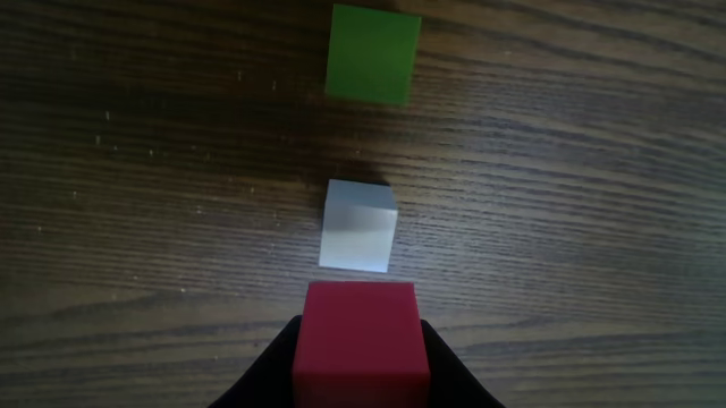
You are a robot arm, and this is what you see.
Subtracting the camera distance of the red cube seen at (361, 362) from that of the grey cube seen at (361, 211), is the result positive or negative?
positive

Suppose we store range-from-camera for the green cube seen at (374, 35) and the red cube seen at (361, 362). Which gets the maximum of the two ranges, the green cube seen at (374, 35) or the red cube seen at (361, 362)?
the green cube

